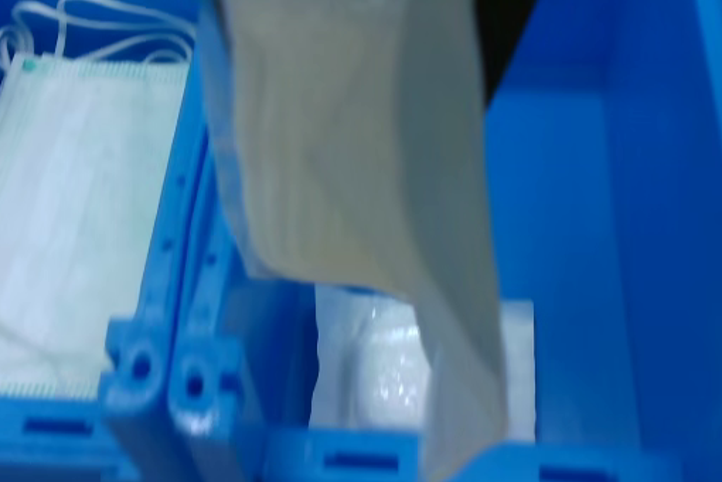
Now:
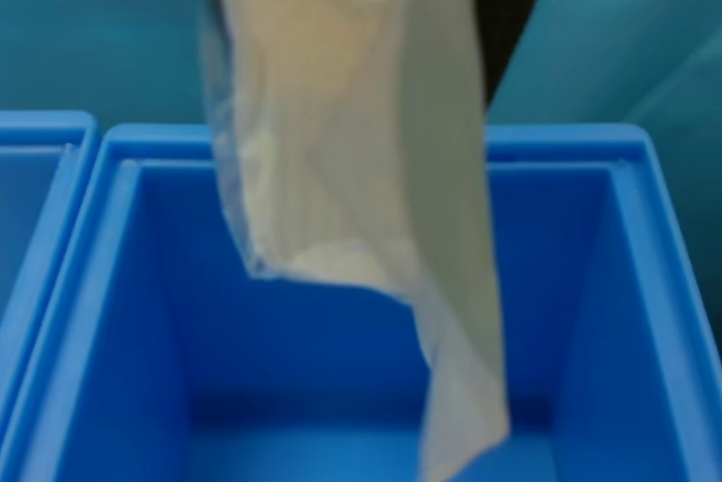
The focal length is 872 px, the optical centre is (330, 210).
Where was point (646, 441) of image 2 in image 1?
[674, 21]
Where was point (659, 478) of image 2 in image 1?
[680, 38]
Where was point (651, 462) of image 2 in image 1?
[676, 32]
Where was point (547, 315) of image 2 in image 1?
out of view
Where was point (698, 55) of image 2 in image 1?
out of view
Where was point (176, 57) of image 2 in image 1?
out of view
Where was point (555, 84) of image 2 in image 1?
out of view
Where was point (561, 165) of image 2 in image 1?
out of view
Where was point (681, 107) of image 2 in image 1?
out of view
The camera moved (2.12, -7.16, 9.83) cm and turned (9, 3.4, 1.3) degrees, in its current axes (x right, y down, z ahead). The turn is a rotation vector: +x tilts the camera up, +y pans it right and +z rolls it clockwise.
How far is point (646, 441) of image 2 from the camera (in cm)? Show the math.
Match in image 1: (674, 21)
Lens distortion: small
Corrected for the turn = (674, 21) rotated by (-9, -3.4, -1.3) degrees = (606, 156)
Shift in y = 156 − 441 = -285 px
Pixels from centre = 156 − 210 = -54 px
Depth = (focal length × move down − pixels from centre × move ahead) ÷ shift = (872 × (-7.16) − (-54) × 9.83) ÷ (-285) = (-6243.52 − (-530.82)) ÷ (-285) = -5712.7 ÷ (-285) = 20.0 cm
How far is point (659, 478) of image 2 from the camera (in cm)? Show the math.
Match in image 1: (680, 38)
Lens distortion: small
Corrected for the turn = (680, 38) rotated by (-9, -3.4, -1.3) degrees = (613, 172)
Shift in y = 172 − 478 = -306 px
Pixels from centre = 172 − 210 = -38 px
Depth = (focal length × move down − pixels from centre × move ahead) ÷ shift = (872 × (-7.16) − (-38) × 9.83) ÷ (-306) = (-6243.52 − (-373.54)) ÷ (-306) = -5869.98 ÷ (-306) = 19.2 cm
